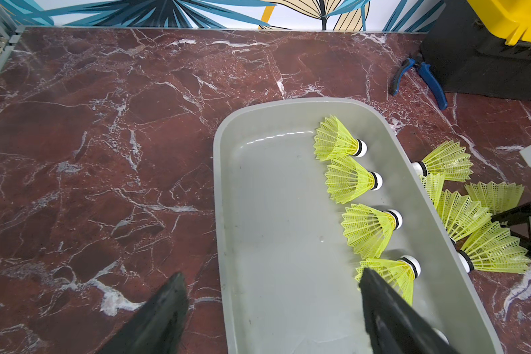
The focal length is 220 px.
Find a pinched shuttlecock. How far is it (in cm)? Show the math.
Location: (335, 144)
Endpoints: (322, 160), (348, 132)
Span in the image = sqrt((348 - 322)^2 + (160 - 132)^2) = 38 px
Real span: about 5.5 cm
Depth = focal length * real span / span in the image = 220 * 5.5 / 38 = 31.8 cm
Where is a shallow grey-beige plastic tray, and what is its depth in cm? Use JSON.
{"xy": [290, 294], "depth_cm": 26.8}
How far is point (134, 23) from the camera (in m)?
0.478
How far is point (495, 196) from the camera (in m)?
0.324
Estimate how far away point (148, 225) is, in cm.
28.6
